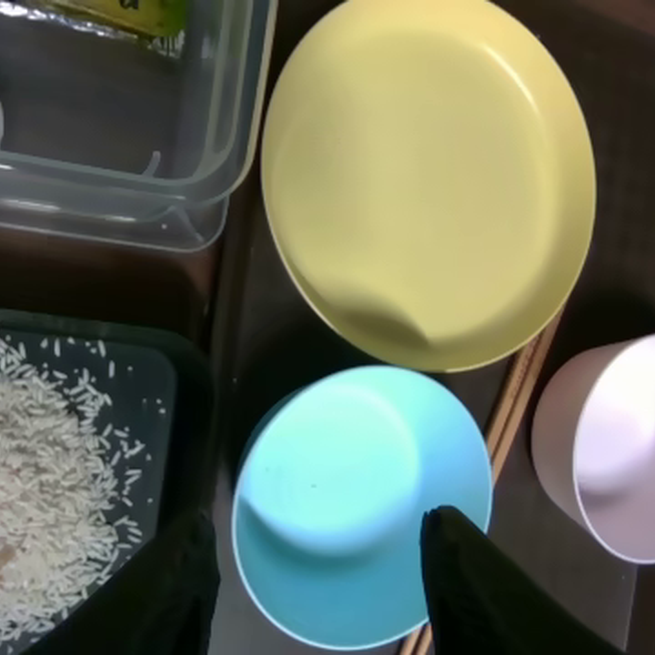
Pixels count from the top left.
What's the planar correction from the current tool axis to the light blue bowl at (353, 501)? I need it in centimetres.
Right 2.0 centimetres, down 13.3 centimetres.
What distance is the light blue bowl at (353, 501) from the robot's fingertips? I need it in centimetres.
Around 20.5 centimetres.
